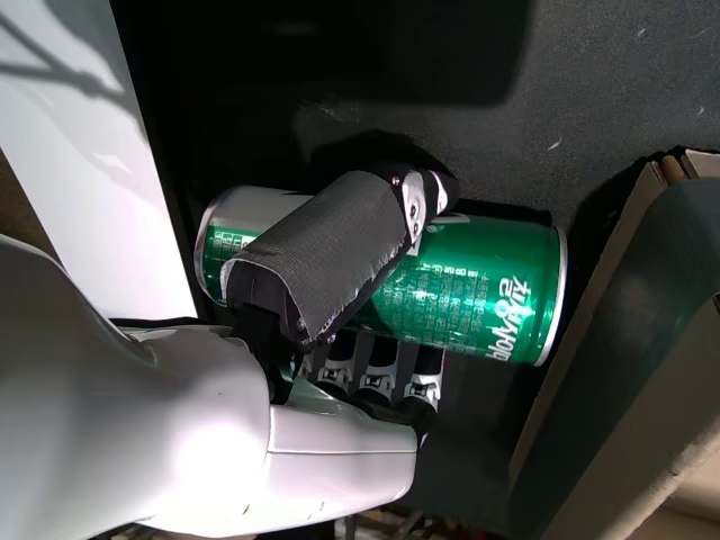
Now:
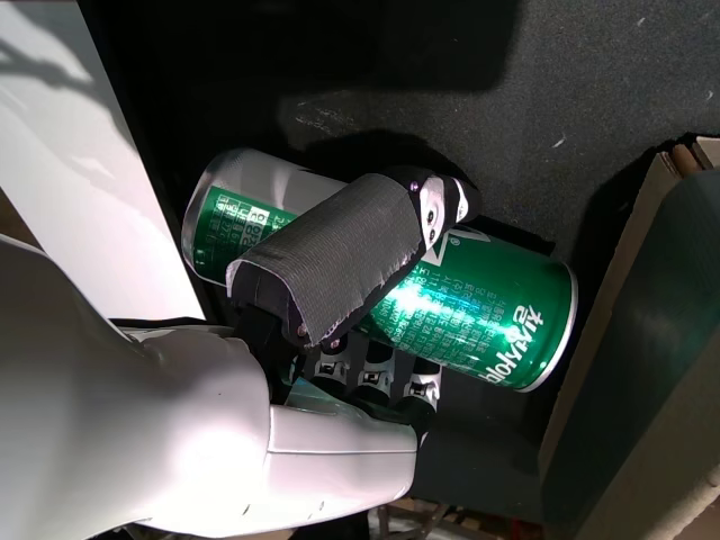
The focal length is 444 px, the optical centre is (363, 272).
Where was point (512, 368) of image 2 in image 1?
moved
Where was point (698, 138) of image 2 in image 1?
[686, 151]
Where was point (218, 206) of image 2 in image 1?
moved
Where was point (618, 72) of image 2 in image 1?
[616, 80]
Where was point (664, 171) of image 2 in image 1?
[652, 179]
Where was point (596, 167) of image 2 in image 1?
[589, 172]
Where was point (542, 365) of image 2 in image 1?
moved
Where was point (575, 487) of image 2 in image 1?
[543, 489]
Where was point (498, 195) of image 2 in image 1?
[493, 192]
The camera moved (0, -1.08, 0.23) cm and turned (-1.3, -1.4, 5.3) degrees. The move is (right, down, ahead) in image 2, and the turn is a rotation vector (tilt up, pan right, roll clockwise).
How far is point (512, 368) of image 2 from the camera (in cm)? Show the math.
Match in image 1: it moved, so can't triangulate
Estimated depth ≈ 15.6 cm
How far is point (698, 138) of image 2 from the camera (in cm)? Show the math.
Match in image 1: (686, 151)
Lens distortion: small
Without the rotation = (686, 151) rotated by (1.3, 1.4, -5.3) degrees = (692, 107)
Disparity in y = 107 - 138 = -31 px
Pixels from centre = 107 - 272 = -165 px
Depth = (focal length × move down - pixels from centre × move ahead) / disparity = (444 × (-1.08) - (-165) × 0.23) / (-31) = (-479.52 - (-37.95)) / (-31) = -441.57 / (-31) = 14.2 cm
